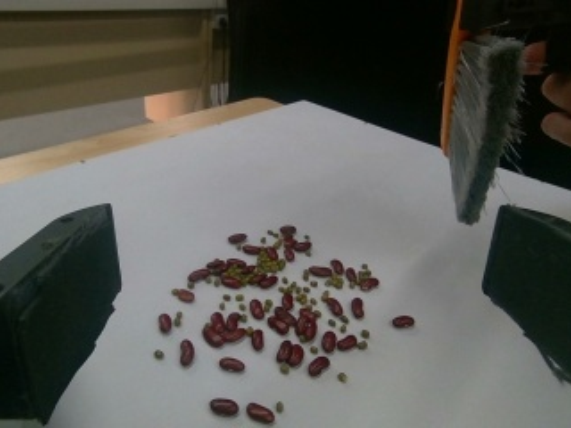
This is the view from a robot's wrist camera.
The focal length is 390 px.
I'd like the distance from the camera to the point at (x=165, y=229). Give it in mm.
About 334 mm.

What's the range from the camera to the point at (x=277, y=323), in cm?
About 25.5 cm.

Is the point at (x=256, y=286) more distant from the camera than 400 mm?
No.

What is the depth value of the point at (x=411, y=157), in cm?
About 52.5 cm.

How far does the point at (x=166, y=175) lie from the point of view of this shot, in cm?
About 41.4 cm.

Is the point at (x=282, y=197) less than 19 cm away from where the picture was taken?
No.

